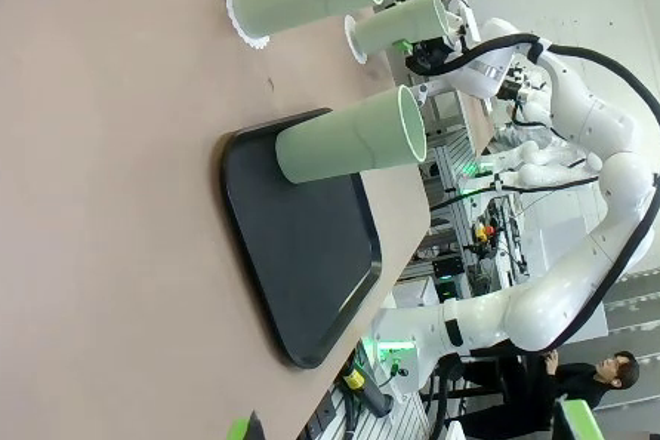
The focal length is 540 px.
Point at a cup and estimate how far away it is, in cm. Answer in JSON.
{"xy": [378, 132], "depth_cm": 54.9}
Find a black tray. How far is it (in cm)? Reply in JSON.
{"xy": [308, 240], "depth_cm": 63.3}
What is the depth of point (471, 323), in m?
1.07
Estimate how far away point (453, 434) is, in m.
1.34
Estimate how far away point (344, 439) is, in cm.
90.8
